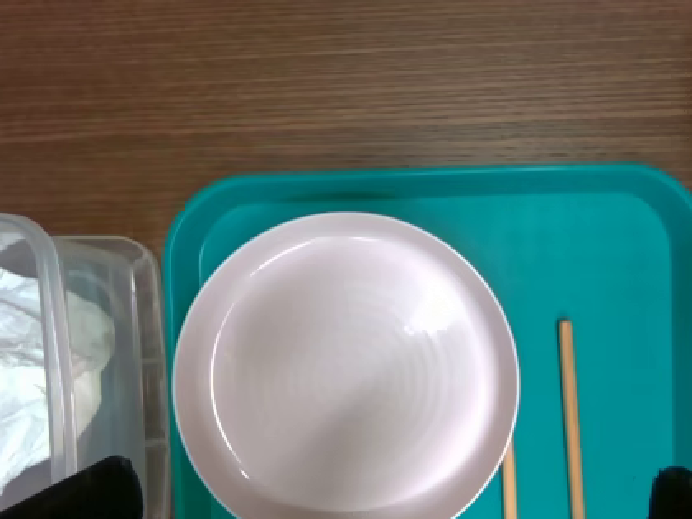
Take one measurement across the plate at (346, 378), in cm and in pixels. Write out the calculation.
Actual size ~ 18.5 cm
Opposite edges: (173, 383), (518, 383)
Size in the image = 518 - 173 = 345 px
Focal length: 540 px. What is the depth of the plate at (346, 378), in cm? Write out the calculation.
Distance = focal length * actual size / size in the image = 540 * 18.5 / 345 = 29.0 cm
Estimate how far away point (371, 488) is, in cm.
30.5
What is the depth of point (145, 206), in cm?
30.5
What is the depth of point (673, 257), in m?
0.307
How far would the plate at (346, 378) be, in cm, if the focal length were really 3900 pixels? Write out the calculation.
Distance = focal length * actual size / size in the image = 3900 * 18.5 / 345 = 209.1 cm
